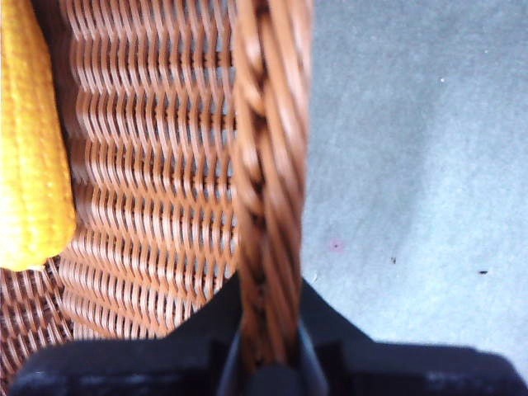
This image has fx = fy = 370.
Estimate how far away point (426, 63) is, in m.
0.215
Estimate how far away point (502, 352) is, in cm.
24.8
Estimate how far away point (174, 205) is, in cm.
17.8
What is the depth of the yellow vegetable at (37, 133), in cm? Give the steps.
True span ~ 12.4 cm
Edges: (37, 23), (37, 266)
Span in pixels = 266 - 23 = 243 px
Depth = focal length * true span / span in pixels = 370 * 12.4 / 243 = 18.9 cm
